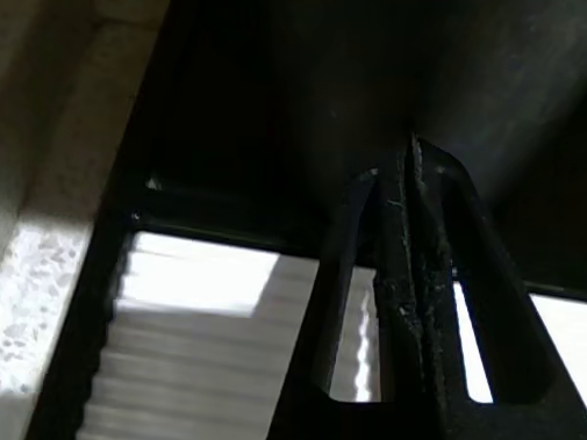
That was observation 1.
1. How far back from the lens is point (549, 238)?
Approximately 167 mm.
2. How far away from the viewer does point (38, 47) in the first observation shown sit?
Approximately 212 mm.
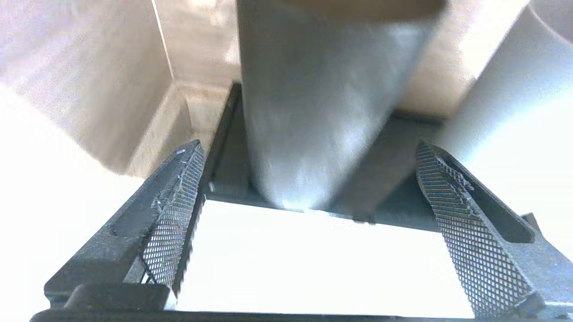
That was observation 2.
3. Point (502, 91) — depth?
Approximately 131 mm.
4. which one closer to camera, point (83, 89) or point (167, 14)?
Point (83, 89).
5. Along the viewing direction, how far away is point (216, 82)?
Approximately 245 mm.
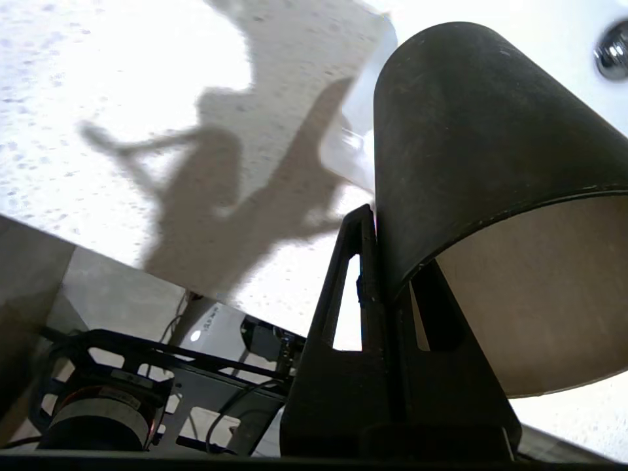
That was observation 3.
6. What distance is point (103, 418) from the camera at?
Approximately 394 mm.
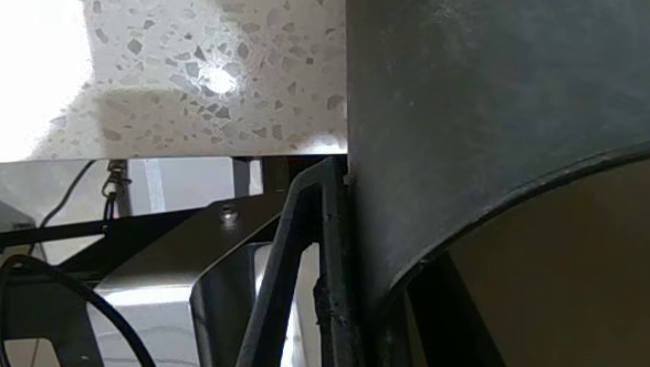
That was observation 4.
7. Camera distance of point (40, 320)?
Approximately 359 mm.
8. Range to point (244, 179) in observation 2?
Approximately 183 mm.
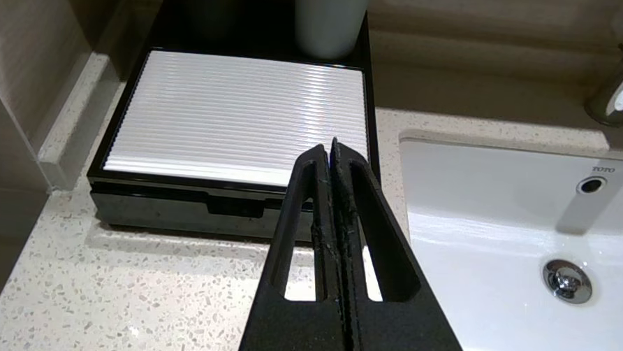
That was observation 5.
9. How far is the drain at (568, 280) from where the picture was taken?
Approximately 553 mm.
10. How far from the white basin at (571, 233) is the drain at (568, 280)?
Approximately 66 mm.
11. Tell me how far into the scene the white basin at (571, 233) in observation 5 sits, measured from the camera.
Approximately 586 mm.
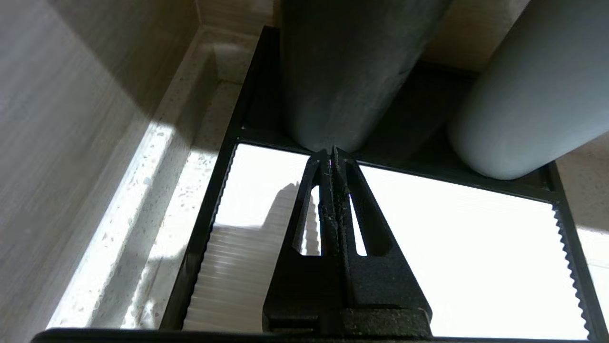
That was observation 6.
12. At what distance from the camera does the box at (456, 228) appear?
Approximately 177 mm.
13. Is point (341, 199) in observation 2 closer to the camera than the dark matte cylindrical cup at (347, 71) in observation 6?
No.
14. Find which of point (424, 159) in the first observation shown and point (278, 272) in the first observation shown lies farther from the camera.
Point (278, 272) in the first observation shown.
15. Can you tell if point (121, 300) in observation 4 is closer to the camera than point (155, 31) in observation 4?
No.
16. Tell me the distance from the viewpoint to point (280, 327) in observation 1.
Approximately 151 mm.
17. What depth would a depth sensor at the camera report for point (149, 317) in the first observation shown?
Approximately 152 mm.
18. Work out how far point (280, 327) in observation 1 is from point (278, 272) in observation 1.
Approximately 12 mm.
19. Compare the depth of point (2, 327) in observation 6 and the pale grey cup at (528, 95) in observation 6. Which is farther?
The pale grey cup at (528, 95) in observation 6.
